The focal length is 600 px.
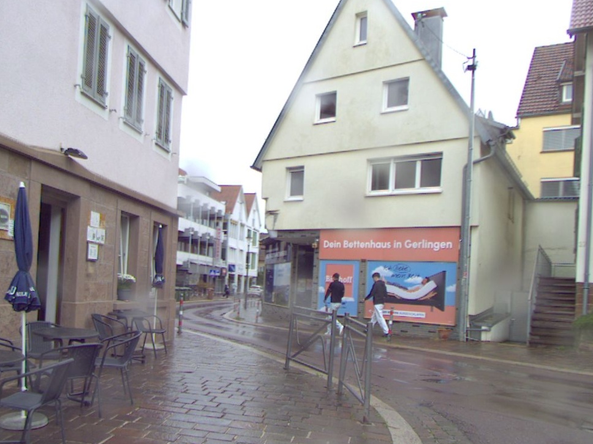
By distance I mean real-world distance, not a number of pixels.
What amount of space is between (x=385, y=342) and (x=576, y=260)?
5.57m

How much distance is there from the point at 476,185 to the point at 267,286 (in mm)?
12314

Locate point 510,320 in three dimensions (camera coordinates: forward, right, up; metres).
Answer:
(21.48, 7.15, -3.26)

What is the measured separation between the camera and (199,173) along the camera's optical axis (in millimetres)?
73826

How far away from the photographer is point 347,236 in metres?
20.6

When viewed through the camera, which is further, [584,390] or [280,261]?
[280,261]

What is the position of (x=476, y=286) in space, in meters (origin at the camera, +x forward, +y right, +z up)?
(19.25, 5.41, -1.93)

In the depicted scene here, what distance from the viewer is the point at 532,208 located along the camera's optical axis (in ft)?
94.9

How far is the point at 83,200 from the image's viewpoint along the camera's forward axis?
8446mm

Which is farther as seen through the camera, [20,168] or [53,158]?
[53,158]

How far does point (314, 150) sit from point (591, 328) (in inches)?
397

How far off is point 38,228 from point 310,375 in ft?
14.9

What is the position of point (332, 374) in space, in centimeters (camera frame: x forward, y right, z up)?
(932, 55, -227)

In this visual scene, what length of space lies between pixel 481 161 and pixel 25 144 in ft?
50.1

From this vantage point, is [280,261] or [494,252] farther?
[280,261]

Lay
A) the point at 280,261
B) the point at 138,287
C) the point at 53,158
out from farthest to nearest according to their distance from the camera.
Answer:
the point at 280,261 → the point at 138,287 → the point at 53,158

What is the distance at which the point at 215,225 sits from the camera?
76.6m

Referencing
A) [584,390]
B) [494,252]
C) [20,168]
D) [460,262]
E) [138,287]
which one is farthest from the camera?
[494,252]

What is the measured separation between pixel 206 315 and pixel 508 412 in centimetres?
4196

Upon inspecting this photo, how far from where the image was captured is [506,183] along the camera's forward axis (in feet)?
82.2

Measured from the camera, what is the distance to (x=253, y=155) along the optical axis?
22616mm

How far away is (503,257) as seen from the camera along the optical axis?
24.6m

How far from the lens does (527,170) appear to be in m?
35.4
